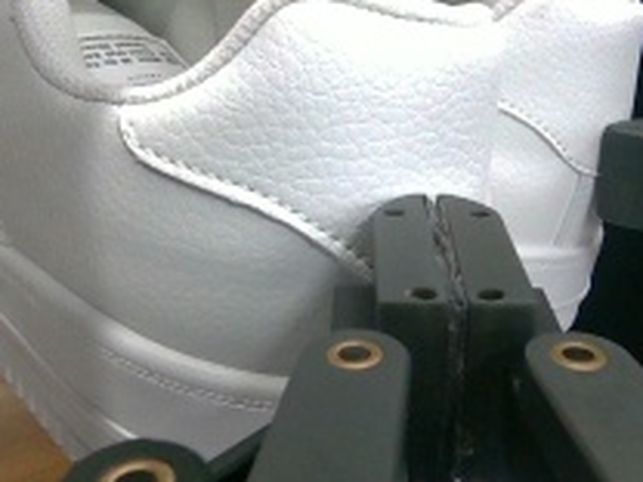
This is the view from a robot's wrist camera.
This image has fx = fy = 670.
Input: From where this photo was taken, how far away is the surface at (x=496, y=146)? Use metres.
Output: Approx. 0.155 m.
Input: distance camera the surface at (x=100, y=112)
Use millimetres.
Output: Approx. 107 mm.
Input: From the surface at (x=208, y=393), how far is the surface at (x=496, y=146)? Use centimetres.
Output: Approx. 8.5 cm.
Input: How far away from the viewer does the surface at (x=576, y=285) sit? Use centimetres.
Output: Approx. 17.7 cm.
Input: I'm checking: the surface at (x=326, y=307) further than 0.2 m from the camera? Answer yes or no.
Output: No.
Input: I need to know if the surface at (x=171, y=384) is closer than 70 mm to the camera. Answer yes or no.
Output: No.
